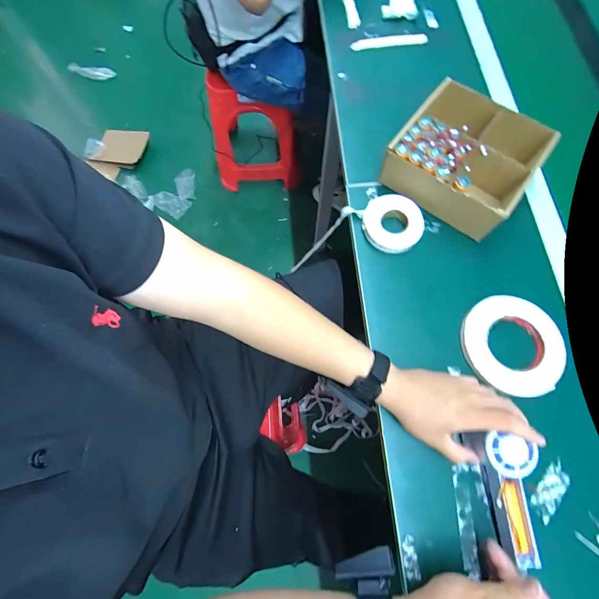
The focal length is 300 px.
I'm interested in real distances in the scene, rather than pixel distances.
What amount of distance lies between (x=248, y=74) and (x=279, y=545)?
1.119m

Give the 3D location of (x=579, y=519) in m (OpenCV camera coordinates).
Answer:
(0.336, 0.265, 0.364)

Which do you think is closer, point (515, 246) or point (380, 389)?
point (380, 389)

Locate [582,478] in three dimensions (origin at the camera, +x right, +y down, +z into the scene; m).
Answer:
(0.351, 0.222, 0.376)

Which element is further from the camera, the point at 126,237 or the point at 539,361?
the point at 539,361

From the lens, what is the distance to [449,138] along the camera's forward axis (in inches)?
17.59

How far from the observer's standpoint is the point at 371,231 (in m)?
0.475

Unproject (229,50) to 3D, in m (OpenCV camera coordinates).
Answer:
(-0.197, -0.700, 0.850)

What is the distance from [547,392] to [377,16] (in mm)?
752

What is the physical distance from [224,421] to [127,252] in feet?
0.946

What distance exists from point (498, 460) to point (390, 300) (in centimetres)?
23.6

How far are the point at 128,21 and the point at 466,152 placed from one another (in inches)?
82.85

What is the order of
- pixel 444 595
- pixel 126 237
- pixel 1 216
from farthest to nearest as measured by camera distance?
pixel 444 595, pixel 126 237, pixel 1 216

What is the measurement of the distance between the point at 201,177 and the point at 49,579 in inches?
57.48

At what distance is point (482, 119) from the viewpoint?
46.7 centimetres

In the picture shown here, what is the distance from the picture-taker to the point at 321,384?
1098 millimetres

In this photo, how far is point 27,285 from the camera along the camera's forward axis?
0.579 ft

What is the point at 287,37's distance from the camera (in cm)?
83.0

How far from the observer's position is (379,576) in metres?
0.344

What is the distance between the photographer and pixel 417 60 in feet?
1.918

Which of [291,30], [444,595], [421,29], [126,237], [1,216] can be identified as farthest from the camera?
[291,30]

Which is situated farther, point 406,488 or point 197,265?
point 406,488

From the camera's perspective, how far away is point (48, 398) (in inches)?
7.68
